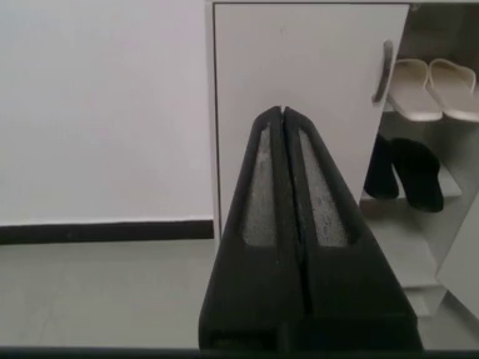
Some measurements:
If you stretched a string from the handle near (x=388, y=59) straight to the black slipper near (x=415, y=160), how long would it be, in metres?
0.36 m

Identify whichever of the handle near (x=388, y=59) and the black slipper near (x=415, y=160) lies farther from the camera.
the black slipper

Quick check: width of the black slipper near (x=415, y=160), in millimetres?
67 mm

